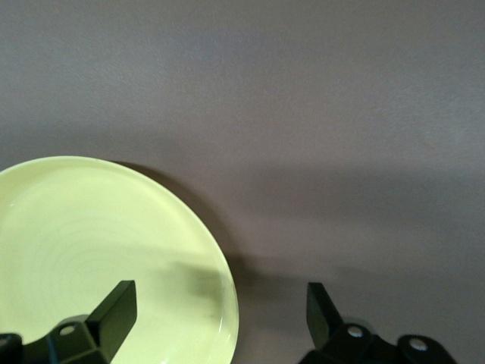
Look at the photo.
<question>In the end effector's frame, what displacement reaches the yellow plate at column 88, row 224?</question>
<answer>left by 0.086 metres, up by 0.032 metres, forward by 0.022 metres</answer>
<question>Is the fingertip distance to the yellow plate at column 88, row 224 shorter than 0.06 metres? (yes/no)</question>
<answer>no</answer>
